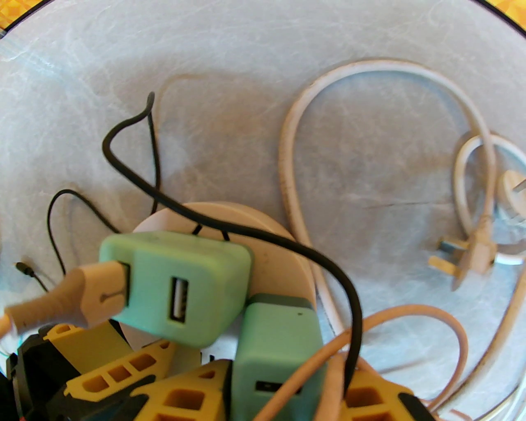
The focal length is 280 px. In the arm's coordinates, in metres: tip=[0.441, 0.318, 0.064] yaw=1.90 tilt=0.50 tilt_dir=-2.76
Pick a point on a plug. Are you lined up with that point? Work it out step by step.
Plug: at (280, 336)
Going straight down, the gripper lands at: (272, 363)
Offset right in the picture ≈ 0.002 m
Offset up in the picture ≈ 0.016 m
Picture right, in the arm's axes = (cos(yaw), sin(yaw)) = (cos(1.90), sin(1.90)) = (-0.323, 0.946)
Picture up, in the arm's axes = (-sin(yaw), cos(yaw)) = (-0.946, -0.323)
Move = offset right × picture right + offset up × picture up = 0.002 × (-0.323, 0.946) + 0.016 × (-0.946, -0.323) = (-0.016, -0.003) m
Goal = tip + move = (0.441, 0.318) + (-0.016, -0.003) = (0.425, 0.315) m
Length of the move = √((-0.016)² + (-0.003)²) = 0.016 m
Lined up (within 0.02 m)? 0.016 < 0.02, so yes
